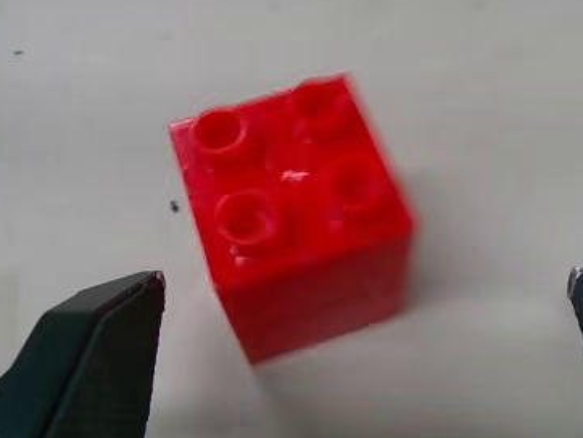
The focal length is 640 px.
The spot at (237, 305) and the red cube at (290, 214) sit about 0.016 m from each other.
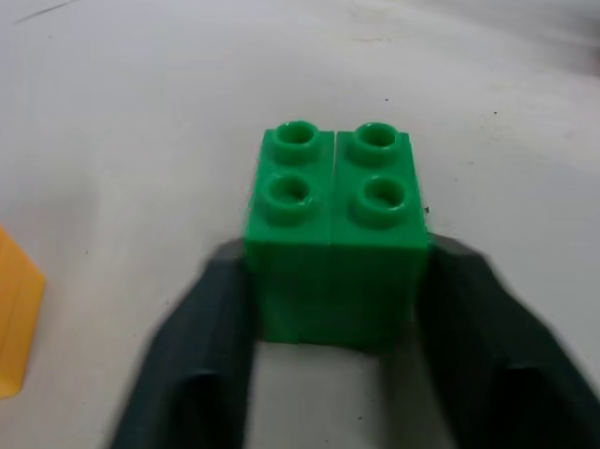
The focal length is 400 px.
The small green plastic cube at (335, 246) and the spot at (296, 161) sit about 0.022 m from each other.
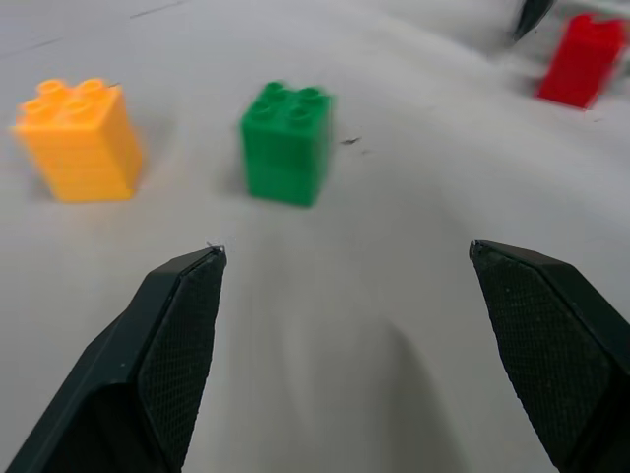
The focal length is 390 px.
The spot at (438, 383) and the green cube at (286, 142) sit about 0.097 m from each other.
